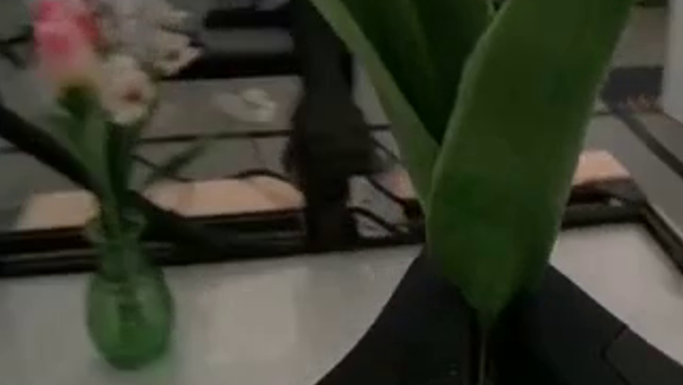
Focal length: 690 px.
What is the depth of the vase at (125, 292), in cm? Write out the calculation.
Physical size ≈ 6.4 cm
Edges: (87, 295), (167, 289)
Apparent size = √((167 − 87)² + (295 − 289)²) = 80 px
Depth = focal length × physical size / apparent size = 690 × 6.4 / 80 = 55.2 cm
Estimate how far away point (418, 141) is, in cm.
9.9
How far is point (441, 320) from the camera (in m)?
0.08
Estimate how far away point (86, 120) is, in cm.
44.8
